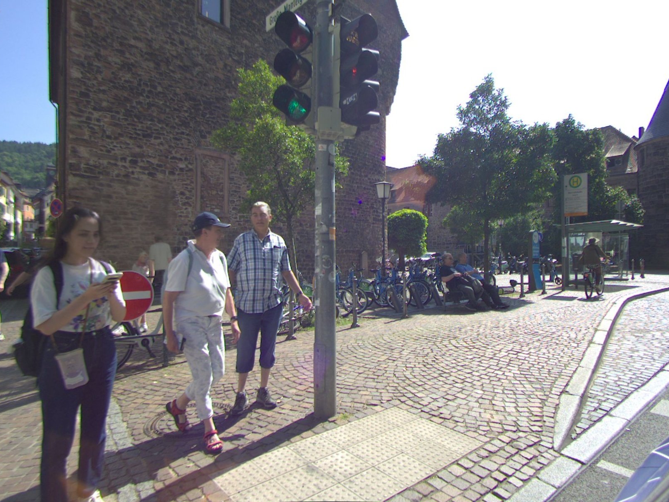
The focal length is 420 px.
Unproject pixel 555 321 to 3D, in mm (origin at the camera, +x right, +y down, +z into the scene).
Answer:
(3959, 1211, 7458)

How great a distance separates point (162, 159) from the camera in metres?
13.9

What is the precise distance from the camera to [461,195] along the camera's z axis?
44.1ft

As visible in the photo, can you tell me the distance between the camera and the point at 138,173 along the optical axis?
13.4 metres

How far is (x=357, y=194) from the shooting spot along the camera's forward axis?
2140 centimetres

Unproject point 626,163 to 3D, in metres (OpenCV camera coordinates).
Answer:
(30.37, -8.78, 43.19)

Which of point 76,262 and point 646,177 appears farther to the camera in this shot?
point 646,177

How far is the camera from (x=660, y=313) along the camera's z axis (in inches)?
371

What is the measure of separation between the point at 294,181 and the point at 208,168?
840 cm

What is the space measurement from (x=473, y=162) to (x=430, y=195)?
1609 mm

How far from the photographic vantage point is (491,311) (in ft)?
29.6

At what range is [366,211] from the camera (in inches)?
863

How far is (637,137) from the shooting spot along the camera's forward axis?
4853 cm

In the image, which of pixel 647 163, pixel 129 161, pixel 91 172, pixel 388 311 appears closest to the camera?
pixel 388 311

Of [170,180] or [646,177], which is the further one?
[646,177]

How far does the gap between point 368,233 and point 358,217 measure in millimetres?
1108

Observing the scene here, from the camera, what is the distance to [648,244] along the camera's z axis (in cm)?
3910

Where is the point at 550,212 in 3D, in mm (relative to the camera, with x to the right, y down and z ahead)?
(25027, -4255, 48229)

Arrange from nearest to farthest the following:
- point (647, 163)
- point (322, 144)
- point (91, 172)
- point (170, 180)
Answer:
1. point (322, 144)
2. point (91, 172)
3. point (170, 180)
4. point (647, 163)

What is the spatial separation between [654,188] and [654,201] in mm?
1170

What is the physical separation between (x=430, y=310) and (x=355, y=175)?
514 inches

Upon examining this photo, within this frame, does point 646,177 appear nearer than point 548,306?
No

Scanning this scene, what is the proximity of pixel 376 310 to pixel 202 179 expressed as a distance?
8601mm
